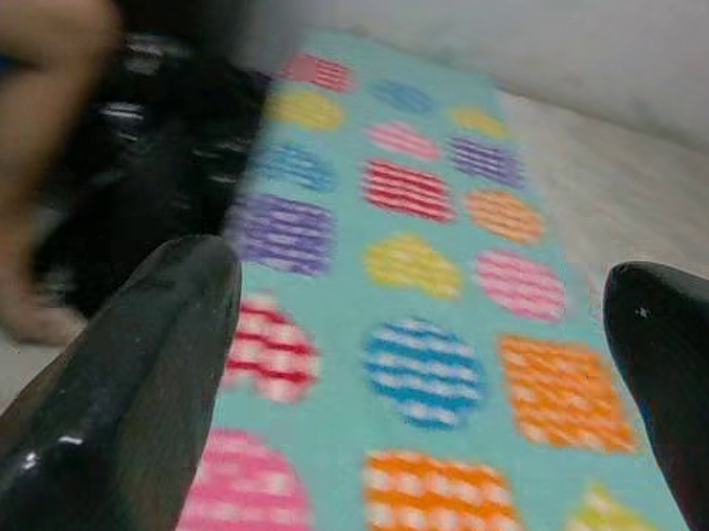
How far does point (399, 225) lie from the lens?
0.787m

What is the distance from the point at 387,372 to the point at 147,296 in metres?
0.516

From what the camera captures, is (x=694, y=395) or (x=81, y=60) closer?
(x=694, y=395)

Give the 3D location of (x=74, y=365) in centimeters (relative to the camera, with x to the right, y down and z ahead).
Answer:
(-3.0, 1.1, 6.5)

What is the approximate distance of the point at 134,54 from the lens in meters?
1.022

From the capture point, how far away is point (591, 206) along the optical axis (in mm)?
1002

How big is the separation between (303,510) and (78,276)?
72.9 cm

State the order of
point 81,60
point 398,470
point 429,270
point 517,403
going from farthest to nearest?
1. point 81,60
2. point 429,270
3. point 517,403
4. point 398,470

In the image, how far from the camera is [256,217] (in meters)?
0.716

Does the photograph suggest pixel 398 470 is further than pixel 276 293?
No

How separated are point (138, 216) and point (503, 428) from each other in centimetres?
62.1

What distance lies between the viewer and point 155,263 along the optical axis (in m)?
0.087

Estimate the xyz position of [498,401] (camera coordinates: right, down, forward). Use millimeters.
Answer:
(146, 137, 588)

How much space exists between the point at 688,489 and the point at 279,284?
1.882 ft

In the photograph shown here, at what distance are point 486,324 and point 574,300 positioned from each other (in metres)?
0.165

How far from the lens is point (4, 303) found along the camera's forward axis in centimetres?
94.4

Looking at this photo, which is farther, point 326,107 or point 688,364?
point 326,107

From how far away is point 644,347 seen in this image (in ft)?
0.289

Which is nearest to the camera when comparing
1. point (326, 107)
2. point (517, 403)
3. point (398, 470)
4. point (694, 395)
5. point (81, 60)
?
point (694, 395)

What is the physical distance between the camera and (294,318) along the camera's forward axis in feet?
1.979

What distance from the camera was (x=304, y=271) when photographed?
0.662m

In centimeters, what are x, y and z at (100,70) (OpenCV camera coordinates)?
(-38.5, -29.7, 88.7)

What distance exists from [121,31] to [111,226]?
0.344m
